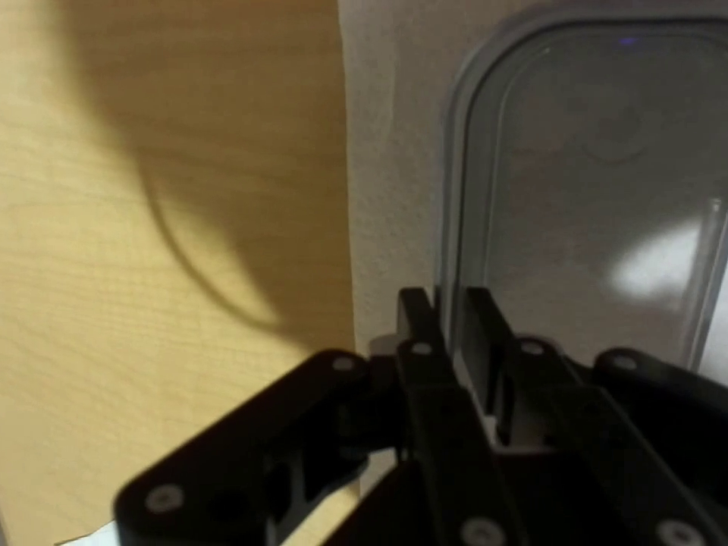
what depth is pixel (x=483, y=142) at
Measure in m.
0.180 meters
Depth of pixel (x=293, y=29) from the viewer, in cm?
19.4 centimeters
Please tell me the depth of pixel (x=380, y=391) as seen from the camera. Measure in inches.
4.8 inches
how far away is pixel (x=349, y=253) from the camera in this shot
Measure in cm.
21.7 centimeters
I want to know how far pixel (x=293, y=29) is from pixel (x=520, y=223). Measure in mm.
103 millimeters
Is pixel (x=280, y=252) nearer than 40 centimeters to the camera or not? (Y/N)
Y
